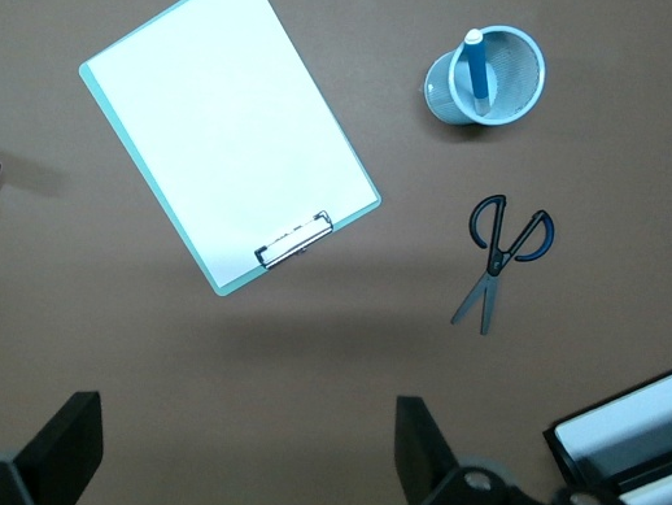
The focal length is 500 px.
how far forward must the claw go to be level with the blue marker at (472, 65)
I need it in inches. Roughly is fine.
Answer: 13 inches.
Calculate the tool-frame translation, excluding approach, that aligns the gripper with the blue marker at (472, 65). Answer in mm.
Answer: 191 millimeters right, 174 millimeters up.
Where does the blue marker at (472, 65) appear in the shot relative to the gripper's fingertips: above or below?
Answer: Above.
